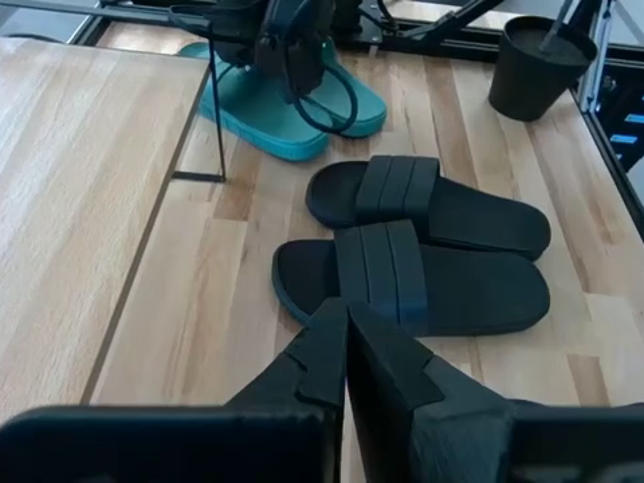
Query: Which is the more distant of the spot at (91, 234) and the spot at (604, 384)?
Result: spot at (604, 384)
Query: Does the spot at (168, 379) lie farther from the camera than the spot at (353, 136)?
Result: No
Query: Of the spot at (595, 65) and the spot at (158, 401), which has the smaller depth?
Result: spot at (158, 401)
Query: Please tell me the depth of the spot at (71, 70) as seen from the camera. Use m. Digits only.
Result: 0.373
Query: In three-dimensional space, how far apart are the spot at (158, 401) and the spot at (71, 70)? Use m. Digits only.
Result: 0.292
